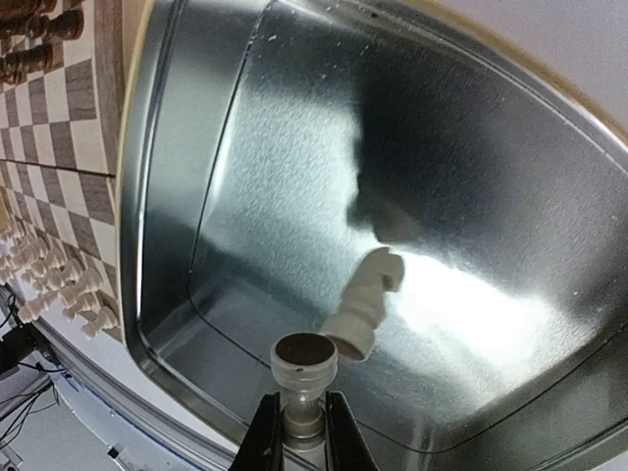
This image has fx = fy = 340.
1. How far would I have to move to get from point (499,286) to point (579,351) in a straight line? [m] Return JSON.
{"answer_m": 0.052}
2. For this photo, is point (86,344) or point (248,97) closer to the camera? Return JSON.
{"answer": "point (248,97)"}
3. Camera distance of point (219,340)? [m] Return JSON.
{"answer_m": 0.188}
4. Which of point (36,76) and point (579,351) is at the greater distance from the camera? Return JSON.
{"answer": "point (36,76)"}
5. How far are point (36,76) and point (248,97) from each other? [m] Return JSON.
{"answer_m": 0.151}
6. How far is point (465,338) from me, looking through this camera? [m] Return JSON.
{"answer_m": 0.127}
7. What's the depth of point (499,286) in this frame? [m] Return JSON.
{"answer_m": 0.111}
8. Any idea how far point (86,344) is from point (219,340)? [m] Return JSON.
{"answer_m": 0.309}
